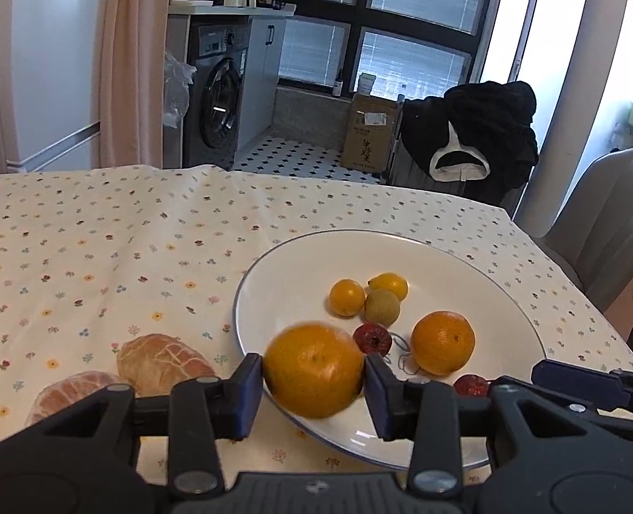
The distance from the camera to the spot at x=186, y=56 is one hundred thirty-six centimetres.
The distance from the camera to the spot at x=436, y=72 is two hundred forty-eight centimetres.
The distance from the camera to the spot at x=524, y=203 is one hundred twenty-six centimetres.
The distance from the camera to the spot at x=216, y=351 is twenty-five centimetres.
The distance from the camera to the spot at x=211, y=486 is six centimetres.
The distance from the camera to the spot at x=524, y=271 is forty centimetres.
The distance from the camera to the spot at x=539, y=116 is one hundred twenty-four centimetres.
